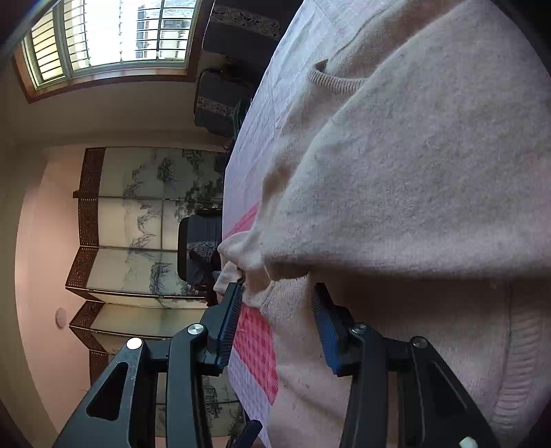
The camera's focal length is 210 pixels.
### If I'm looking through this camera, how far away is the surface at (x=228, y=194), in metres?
Depth: 0.60 metres.

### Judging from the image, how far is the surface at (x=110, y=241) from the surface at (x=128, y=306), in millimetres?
Approximately 698 millimetres.

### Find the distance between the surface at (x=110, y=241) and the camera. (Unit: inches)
Estimated at 63 inches.

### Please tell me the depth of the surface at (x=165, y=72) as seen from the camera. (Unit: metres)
It's 1.07 metres away.

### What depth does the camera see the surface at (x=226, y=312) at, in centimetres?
It's 9 centimetres away.

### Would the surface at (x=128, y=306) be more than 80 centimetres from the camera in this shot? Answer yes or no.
Yes

